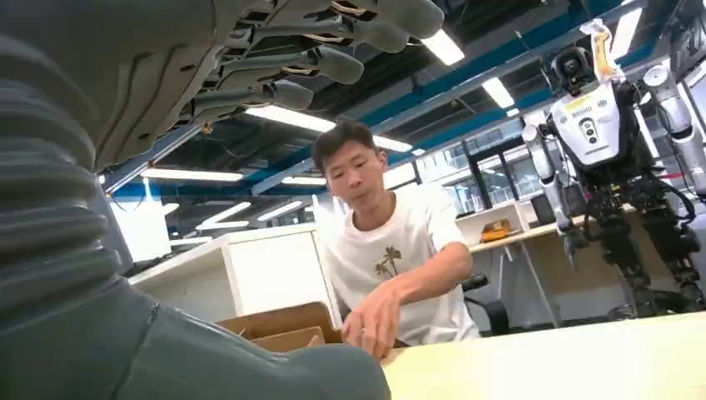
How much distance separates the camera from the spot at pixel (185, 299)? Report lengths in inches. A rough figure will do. 34 in
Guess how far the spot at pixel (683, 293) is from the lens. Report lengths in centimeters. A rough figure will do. 156 cm
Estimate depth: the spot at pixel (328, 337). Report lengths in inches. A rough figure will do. 11 in
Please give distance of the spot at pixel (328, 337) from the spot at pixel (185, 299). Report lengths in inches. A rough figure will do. 28 in
